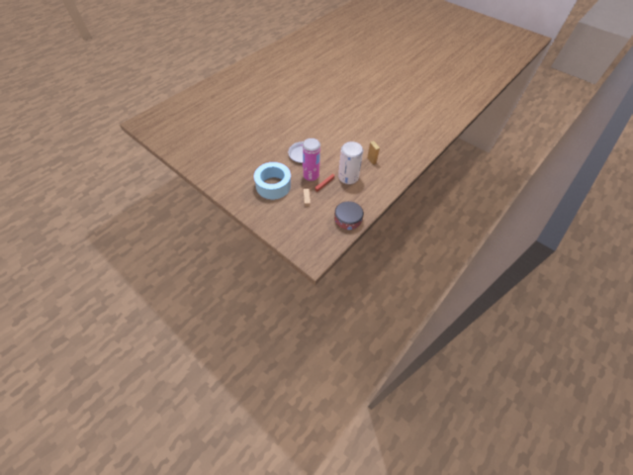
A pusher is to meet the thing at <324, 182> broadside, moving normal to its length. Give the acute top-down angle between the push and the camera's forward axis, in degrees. 47
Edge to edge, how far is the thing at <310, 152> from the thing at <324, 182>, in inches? 1
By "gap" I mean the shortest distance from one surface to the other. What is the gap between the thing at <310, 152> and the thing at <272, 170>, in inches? 2
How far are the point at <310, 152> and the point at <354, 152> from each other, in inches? 5
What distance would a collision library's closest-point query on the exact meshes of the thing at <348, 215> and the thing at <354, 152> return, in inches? 4
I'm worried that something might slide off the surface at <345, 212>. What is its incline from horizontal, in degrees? 0
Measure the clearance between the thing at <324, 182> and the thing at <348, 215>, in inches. 4
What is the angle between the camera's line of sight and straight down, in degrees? 34
